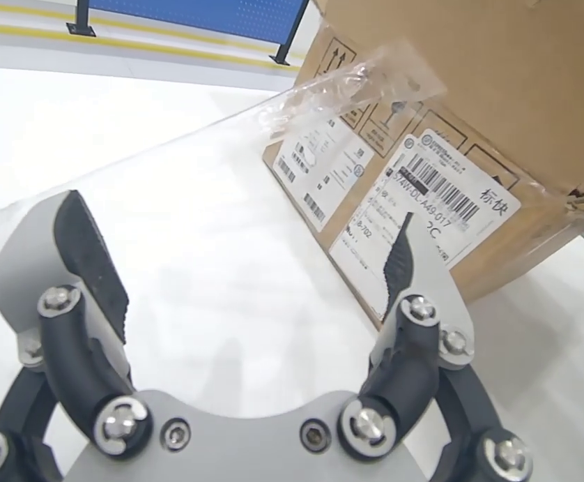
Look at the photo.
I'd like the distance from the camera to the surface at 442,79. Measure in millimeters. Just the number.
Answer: 213
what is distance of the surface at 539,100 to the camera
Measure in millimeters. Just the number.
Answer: 175
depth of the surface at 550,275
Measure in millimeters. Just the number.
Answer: 486
